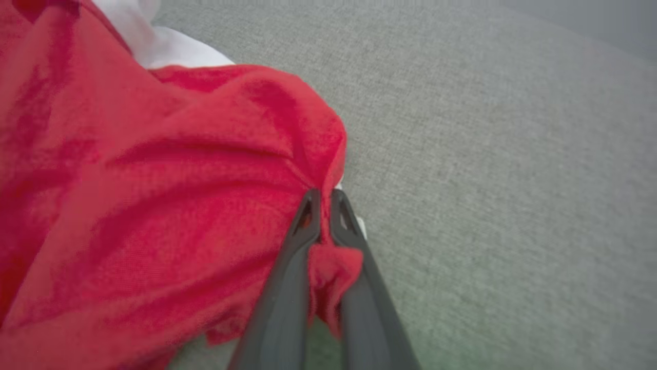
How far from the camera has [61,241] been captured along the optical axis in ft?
0.252

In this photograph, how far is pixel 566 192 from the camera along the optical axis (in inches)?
4.18

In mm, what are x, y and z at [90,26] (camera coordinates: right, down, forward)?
(-95, -62, 95)

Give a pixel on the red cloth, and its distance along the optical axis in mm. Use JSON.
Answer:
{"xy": [154, 169], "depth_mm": 86}

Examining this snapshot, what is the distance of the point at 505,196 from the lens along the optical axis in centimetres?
10.4

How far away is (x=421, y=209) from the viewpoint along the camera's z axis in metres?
0.100

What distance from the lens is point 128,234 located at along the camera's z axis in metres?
0.083

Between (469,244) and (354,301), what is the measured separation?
0.058m

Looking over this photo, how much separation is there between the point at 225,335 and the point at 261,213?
1.60 inches

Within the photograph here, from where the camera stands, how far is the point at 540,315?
0.086 meters

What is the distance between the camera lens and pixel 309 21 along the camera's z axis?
5.76 inches

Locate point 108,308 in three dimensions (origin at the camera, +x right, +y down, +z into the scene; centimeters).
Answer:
(-6.9, 4.0, 7.6)

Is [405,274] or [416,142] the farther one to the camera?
[416,142]

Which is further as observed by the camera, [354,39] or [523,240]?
[354,39]

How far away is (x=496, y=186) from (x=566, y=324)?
5.5cm

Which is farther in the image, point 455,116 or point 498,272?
point 455,116

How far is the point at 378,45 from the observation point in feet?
0.456

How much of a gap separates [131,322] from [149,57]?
0.109 meters
